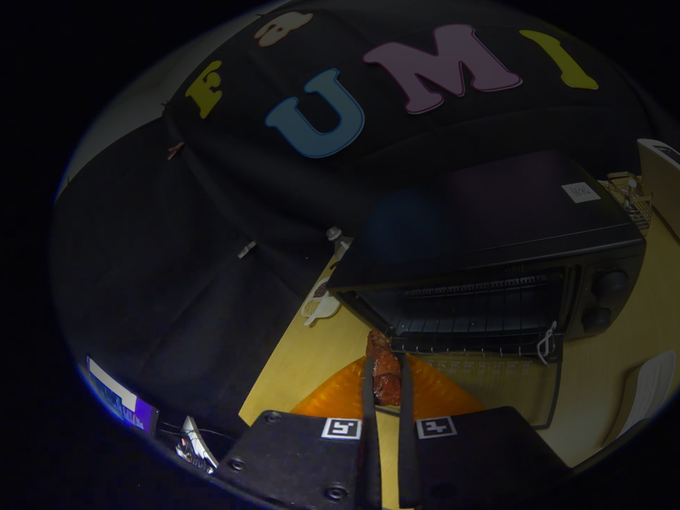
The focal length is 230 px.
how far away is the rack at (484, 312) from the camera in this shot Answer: Roughly 276 mm.
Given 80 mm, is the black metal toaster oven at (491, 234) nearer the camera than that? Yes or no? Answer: No.
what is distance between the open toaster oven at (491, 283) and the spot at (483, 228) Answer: Roughly 171 mm.
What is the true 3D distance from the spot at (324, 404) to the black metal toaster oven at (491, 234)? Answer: Roughly 186 mm.
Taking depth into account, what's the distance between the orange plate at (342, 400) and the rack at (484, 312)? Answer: Roughly 282 mm.
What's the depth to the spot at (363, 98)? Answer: Roughly 524 mm.
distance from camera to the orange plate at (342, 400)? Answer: Roughly 84 mm.
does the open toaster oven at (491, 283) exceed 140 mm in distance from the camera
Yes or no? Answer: Yes.
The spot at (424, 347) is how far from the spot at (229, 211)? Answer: Roughly 1074 mm.
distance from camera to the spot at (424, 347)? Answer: Roughly 293 mm.
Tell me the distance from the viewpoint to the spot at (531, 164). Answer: Roughly 194 mm.
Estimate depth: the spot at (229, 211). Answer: Roughly 1033 mm.
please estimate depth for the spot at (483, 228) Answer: Roughly 176 mm.
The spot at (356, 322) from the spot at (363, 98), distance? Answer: Roughly 688 mm.
